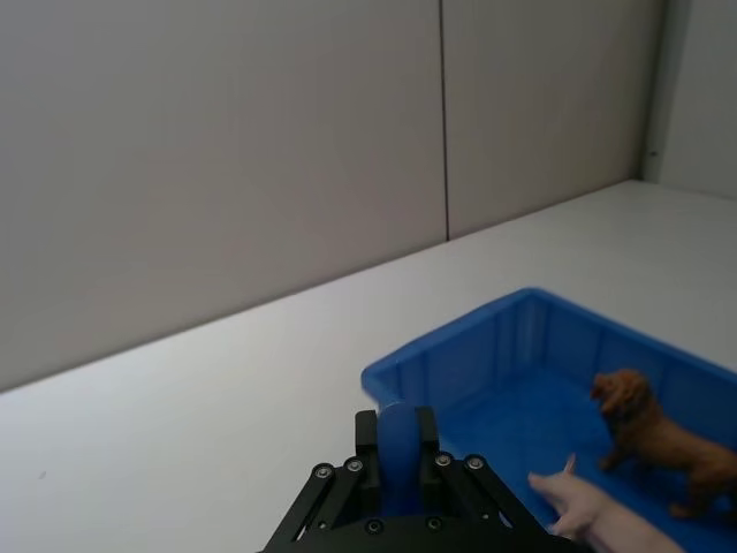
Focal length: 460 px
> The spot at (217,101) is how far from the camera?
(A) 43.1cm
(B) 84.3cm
(A)
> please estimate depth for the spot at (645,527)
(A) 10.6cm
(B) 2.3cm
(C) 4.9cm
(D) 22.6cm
(D)
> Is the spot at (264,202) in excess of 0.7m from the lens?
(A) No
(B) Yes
(A)
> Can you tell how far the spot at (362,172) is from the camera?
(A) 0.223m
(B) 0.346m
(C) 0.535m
(C)
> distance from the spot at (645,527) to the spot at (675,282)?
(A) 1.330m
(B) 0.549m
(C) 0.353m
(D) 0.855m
(C)
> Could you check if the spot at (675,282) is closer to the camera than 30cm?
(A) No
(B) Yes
(A)
